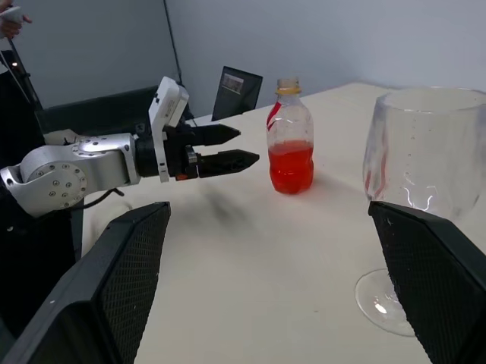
> Is the red drink too wide to be grasped by fingers that can open only to 4.1 cm?
1. No
2. Yes
2
> Is the 3 cm opening of the gripper wide enough for the bottle?
1. Yes
2. No
2
